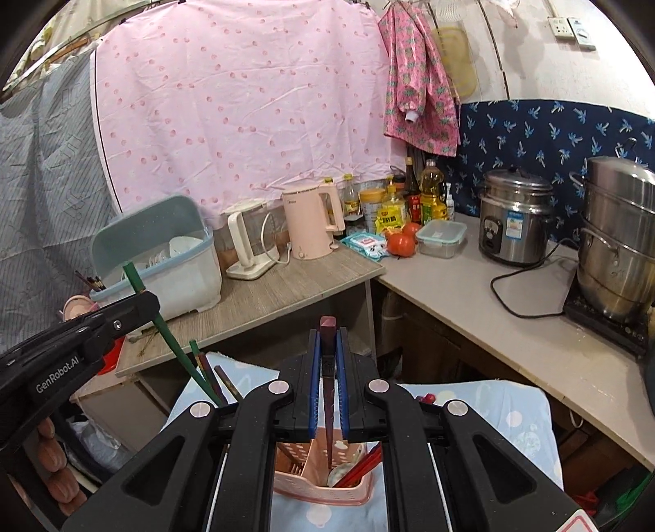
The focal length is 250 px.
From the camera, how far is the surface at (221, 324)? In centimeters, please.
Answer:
59 cm
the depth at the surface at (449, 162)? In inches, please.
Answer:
39 in
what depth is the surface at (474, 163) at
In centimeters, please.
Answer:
87 cm
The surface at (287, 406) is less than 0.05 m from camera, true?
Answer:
no
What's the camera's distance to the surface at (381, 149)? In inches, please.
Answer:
40 in
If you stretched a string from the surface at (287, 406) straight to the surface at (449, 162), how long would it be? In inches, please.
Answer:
48 in
